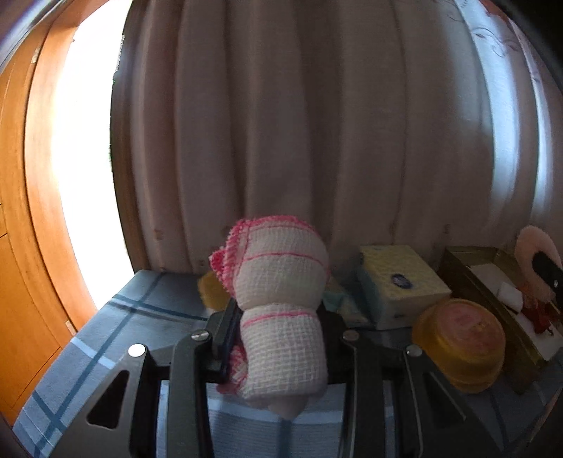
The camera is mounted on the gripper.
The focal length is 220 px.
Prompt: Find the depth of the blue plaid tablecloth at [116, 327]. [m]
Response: Its depth is about 0.198 meters.

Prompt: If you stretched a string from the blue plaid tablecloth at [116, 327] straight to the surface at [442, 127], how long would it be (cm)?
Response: I'd say 50.7 centimeters.

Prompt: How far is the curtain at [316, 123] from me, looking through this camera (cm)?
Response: 22.0 centimeters from the camera.

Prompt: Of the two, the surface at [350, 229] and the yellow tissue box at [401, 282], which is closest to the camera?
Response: The yellow tissue box at [401, 282] is nearer.

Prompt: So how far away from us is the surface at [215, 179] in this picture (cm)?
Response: Estimated at 25.2 centimeters.

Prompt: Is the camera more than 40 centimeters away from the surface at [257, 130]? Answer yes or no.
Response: no

